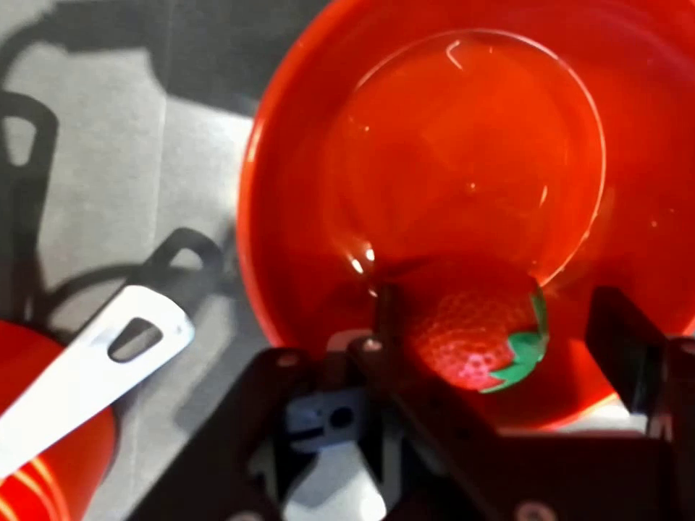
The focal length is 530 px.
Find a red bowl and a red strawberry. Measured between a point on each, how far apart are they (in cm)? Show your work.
Red bowl: at (646, 69), depth ≈ 15.5 cm
Red strawberry: at (473, 326), depth ≈ 14.8 cm
Offset across the image ≈ 9.0 cm
Depth offset = 15.5 - 14.8 = 0.7 cm
Straight-line distance = √(offset across the image² + depth offset²) = √(9.0² + 0.7²) = 9.0 cm
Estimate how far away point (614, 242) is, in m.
0.184
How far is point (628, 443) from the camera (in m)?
0.094
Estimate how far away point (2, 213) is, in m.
0.167
